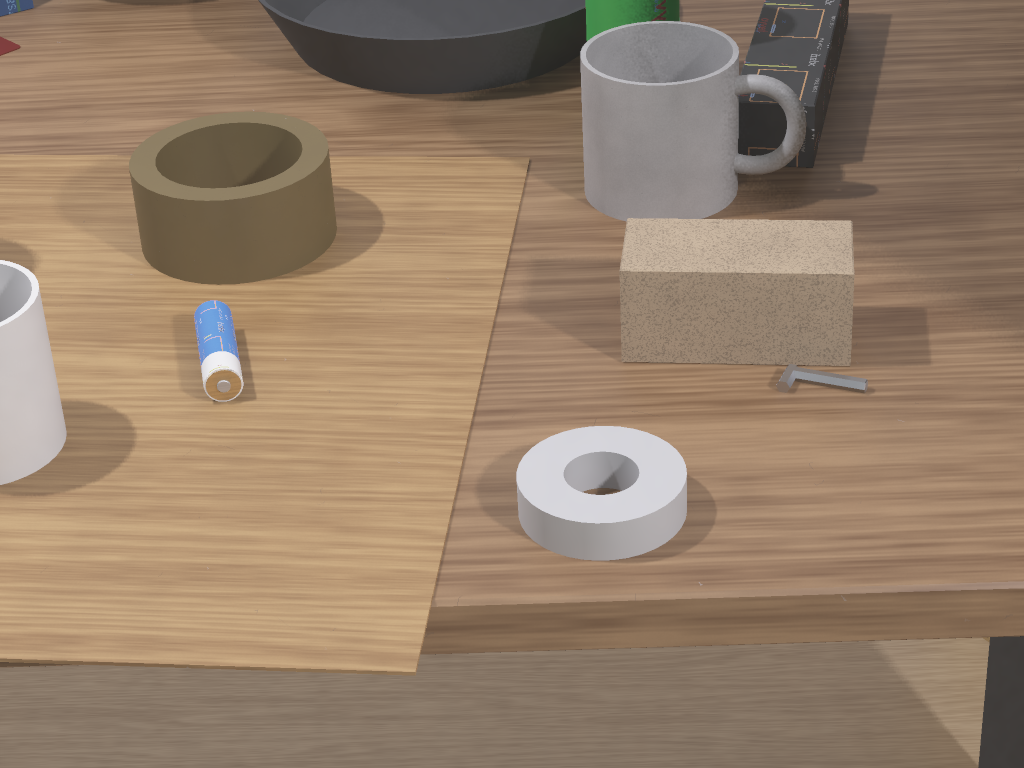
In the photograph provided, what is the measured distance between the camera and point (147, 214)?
3.598 ft

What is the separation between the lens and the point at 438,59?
1.25 meters

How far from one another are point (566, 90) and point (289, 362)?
329 mm

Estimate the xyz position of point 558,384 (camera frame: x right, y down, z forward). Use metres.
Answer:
(0.022, 0.000, 1.005)

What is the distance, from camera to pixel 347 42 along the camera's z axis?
1.26m

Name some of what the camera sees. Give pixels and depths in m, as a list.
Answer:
- mug (671, 123): 1.101 m

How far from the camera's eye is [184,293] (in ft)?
3.58

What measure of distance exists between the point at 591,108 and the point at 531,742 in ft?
3.58

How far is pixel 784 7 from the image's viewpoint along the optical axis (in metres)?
1.27

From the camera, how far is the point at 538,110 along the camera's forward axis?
125.7 cm

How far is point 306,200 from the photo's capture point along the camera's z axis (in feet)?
3.59

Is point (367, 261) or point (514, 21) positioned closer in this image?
point (367, 261)

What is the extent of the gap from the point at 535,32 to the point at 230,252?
268mm

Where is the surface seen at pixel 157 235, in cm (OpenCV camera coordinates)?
(-18.0, -7.6, 109.8)

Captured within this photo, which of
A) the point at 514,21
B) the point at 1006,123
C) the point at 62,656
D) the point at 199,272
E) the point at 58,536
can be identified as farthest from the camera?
the point at 514,21

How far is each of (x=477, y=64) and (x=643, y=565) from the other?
0.47 meters

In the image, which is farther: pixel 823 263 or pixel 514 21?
pixel 514 21

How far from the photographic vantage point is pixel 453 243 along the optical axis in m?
1.12
